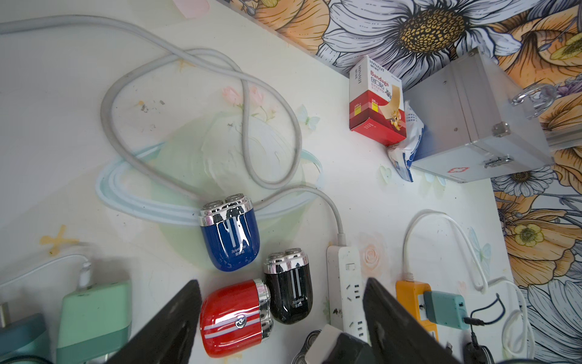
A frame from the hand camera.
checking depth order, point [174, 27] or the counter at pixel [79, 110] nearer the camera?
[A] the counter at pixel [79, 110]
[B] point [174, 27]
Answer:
[A] the counter at pixel [79, 110]
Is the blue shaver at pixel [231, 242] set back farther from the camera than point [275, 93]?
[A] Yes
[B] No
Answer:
[B] No
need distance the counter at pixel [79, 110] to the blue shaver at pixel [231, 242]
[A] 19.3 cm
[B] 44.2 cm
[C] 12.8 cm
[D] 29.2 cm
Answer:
[A] 19.3 cm
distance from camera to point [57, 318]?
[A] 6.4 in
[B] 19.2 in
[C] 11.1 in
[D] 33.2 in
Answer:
[A] 6.4 in
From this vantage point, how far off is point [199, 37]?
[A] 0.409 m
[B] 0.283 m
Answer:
[B] 0.283 m
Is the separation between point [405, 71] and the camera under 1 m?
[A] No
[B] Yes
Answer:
[B] Yes
